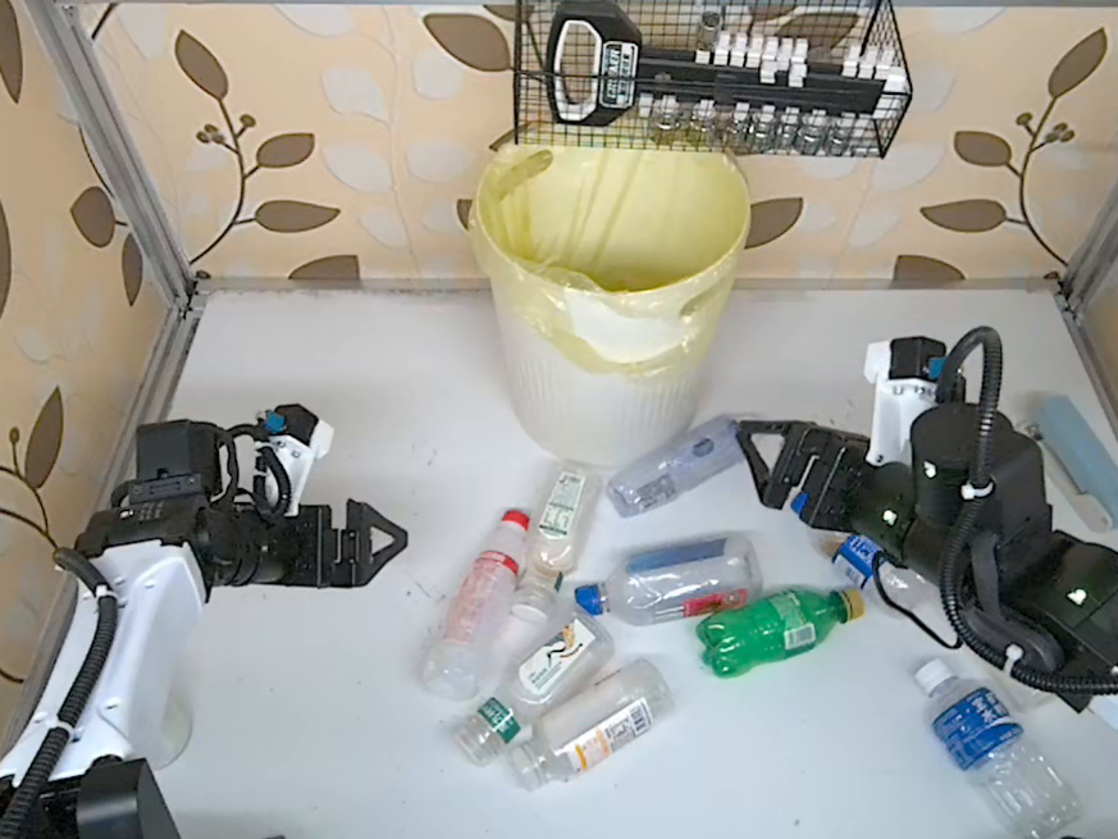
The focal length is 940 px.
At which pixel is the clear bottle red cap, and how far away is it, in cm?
(471, 621), 87.6 cm
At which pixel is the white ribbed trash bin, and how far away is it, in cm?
(611, 328), 83.7 cm
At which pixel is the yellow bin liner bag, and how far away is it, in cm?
(637, 254), 105.9 cm
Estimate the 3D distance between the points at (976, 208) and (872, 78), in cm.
40.6
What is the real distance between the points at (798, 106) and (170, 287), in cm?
83.2
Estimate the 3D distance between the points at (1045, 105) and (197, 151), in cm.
97.0
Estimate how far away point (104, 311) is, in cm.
103.4
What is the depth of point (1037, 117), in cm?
106.5
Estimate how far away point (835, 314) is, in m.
1.245
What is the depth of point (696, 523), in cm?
99.5
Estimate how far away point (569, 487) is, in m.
0.966
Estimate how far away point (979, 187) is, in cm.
113.1
